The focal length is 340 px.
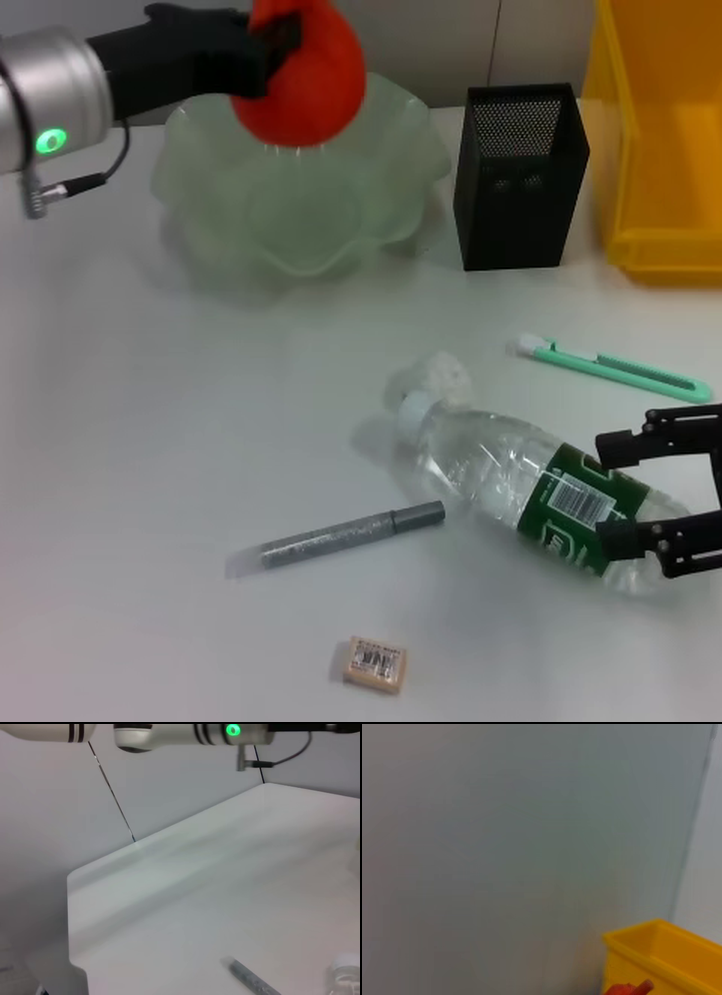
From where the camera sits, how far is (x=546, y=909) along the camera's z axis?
0.42 m

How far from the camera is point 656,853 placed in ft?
2.00

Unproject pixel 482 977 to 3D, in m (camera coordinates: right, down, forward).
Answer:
(-0.061, 0.128, 0.378)

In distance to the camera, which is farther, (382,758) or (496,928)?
(496,928)

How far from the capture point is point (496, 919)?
368mm

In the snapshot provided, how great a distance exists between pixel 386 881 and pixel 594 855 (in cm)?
27.7

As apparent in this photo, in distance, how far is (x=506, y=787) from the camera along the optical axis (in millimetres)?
331

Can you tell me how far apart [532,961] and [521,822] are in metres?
0.18

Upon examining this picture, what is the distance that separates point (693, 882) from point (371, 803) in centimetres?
64.2

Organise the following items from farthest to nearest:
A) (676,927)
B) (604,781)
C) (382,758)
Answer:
(676,927) → (604,781) → (382,758)

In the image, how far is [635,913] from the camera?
0.61m

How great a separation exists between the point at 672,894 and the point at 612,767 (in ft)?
1.24

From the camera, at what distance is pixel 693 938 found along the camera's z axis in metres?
0.50

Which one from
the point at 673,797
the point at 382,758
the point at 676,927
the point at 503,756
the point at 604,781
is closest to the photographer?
the point at 382,758

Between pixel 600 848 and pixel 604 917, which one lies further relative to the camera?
pixel 604 917

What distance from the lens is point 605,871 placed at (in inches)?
19.64

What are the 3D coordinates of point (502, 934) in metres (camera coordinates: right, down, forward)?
(-0.039, 0.082, 0.381)

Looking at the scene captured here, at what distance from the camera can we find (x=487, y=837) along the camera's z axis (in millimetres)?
331

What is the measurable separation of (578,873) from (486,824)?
6.75 inches

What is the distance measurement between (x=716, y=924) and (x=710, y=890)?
0.07 meters

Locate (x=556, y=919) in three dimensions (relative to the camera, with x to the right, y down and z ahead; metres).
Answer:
(0.024, 0.076, 0.444)

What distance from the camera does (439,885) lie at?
309 mm

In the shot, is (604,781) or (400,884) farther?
(604,781)
